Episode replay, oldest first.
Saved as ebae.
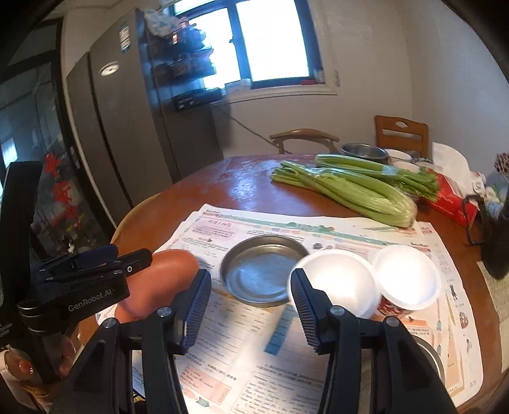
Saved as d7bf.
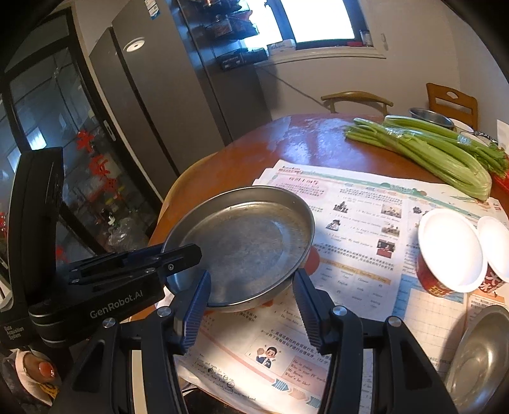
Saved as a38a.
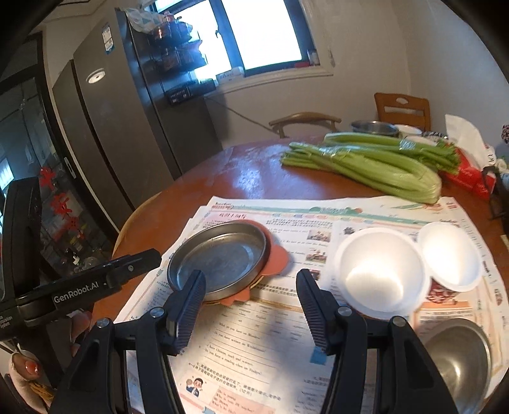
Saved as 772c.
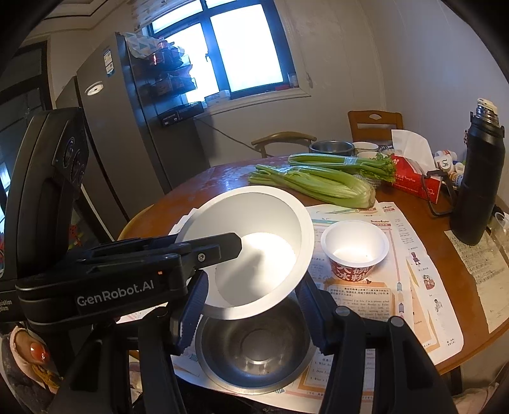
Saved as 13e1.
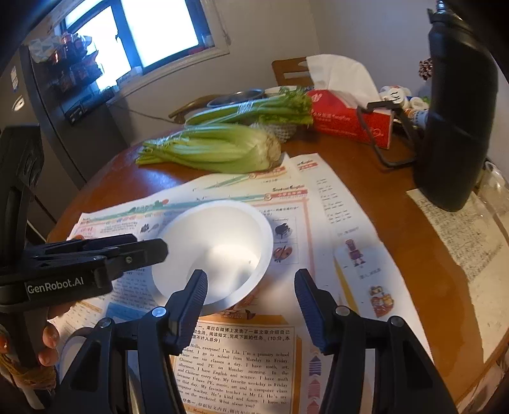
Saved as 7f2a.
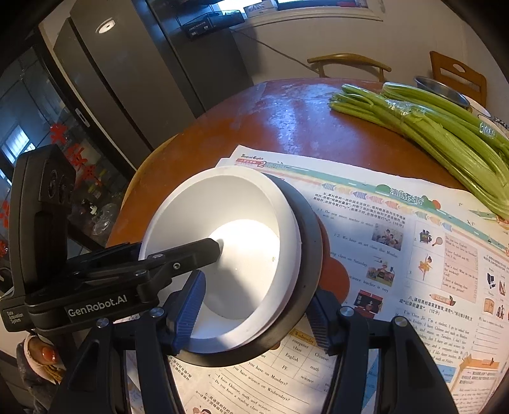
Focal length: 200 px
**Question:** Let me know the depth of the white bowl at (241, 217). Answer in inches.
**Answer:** 5.7

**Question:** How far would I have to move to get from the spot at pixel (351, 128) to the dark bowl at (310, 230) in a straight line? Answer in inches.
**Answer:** 11.1

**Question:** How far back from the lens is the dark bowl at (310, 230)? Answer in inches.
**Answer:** 3.9

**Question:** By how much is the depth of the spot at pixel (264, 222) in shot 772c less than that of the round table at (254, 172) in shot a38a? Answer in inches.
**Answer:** 13.5

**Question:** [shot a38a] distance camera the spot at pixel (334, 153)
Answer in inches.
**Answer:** 14.8

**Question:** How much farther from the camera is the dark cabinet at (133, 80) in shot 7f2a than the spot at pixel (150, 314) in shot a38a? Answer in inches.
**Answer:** 21.0

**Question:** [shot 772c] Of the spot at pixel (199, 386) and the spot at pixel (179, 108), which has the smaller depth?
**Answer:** spot at pixel (199, 386)

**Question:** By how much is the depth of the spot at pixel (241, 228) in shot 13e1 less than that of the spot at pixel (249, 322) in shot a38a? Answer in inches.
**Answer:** 1.1

